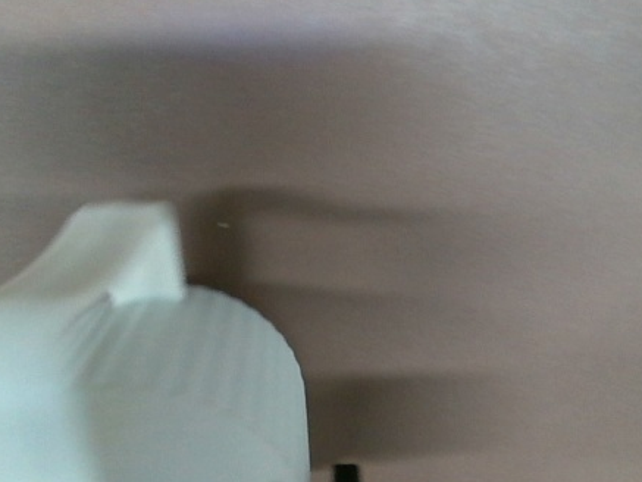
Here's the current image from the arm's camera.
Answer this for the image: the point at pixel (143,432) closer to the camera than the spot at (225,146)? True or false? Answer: true
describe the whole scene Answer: Most of the frame is a plain brownish-pink surface with soft shadows across it. A pale white piece with a ribbed, rounded side and a blocky projection comes in from one corner, and a tiny dark bit shows at the bottom edge. The image is soft and out of focus.
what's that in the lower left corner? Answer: It's a white, rounded piece with faint ribs and a blocky projection on top, but I can't tell exactly what it is.
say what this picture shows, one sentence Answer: A blurry close-up of a white, rounded, ribbed object with a blocky raised part, against a plain brownish-pink surface.
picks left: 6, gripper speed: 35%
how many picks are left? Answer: 6 picks
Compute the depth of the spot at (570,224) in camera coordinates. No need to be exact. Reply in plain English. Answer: Its depth is about 15 centimetres.
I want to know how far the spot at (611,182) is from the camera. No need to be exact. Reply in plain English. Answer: 15 centimetres, roughly.
